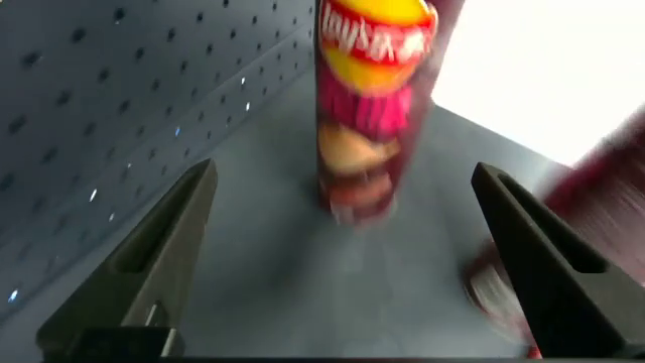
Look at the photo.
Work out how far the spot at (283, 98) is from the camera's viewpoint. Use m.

0.347 metres.

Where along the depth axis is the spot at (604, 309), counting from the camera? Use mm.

66 millimetres.

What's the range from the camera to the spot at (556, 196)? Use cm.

14.3 centimetres.

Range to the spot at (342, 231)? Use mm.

259 millimetres.

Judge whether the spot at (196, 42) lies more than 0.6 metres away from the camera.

No.

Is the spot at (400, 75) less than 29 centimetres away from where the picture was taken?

Yes.

